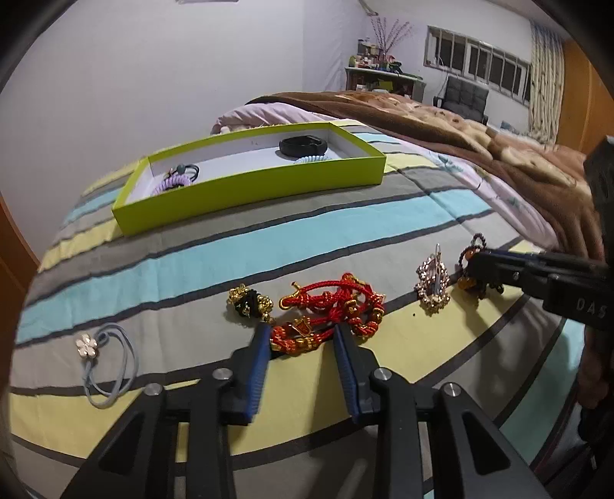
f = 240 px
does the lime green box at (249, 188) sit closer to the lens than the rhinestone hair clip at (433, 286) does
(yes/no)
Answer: No.
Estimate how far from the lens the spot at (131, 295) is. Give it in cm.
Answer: 14.0 cm.
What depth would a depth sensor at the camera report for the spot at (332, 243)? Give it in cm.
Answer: 17.7 cm.
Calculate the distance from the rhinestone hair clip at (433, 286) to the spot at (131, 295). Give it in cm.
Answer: 22.0 cm.
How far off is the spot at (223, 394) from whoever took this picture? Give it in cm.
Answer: 6.7 cm.
